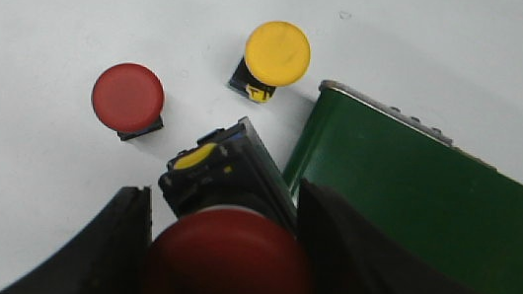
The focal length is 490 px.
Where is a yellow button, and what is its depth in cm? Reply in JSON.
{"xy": [277, 46], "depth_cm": 27.6}
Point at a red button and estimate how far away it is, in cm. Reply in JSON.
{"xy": [128, 96], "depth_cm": 26.1}
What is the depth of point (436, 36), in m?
0.368
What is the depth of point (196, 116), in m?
0.340
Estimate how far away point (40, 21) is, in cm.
33.3
